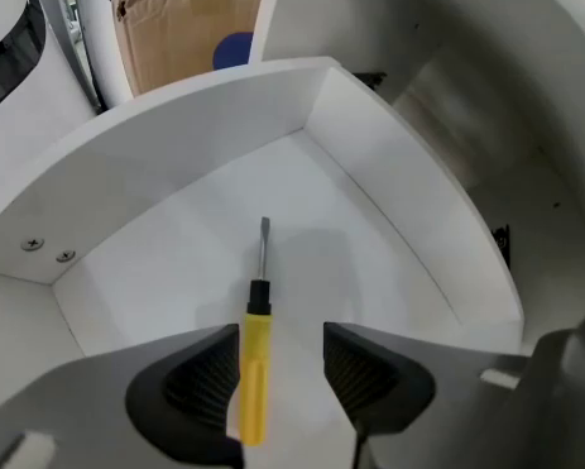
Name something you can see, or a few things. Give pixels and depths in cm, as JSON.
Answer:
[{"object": "open white drawer", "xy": [176, 135], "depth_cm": 9.9}, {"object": "screwdriver", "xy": [254, 362], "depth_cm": 11.1}]

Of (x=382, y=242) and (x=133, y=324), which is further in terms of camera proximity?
(x=382, y=242)

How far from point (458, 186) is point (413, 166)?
0.04 m

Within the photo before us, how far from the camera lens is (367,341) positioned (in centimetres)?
6.4

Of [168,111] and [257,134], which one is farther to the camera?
[257,134]

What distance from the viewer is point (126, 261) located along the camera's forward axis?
115 millimetres

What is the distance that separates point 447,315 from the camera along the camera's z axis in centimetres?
17.6

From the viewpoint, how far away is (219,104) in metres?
0.10

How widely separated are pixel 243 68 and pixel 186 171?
0.09 metres

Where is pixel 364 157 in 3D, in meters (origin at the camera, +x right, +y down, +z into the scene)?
(0.069, -0.073, 0.169)

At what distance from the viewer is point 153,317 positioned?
11.0 centimetres

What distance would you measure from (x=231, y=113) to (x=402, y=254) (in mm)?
198

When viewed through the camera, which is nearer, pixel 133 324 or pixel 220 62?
pixel 133 324

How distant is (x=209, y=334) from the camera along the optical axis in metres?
0.08

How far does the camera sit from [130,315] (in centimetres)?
10.5

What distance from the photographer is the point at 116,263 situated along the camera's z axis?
0.11 meters

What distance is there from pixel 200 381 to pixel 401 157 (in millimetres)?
199

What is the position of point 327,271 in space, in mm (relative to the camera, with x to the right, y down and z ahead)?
(29, 30, 155)
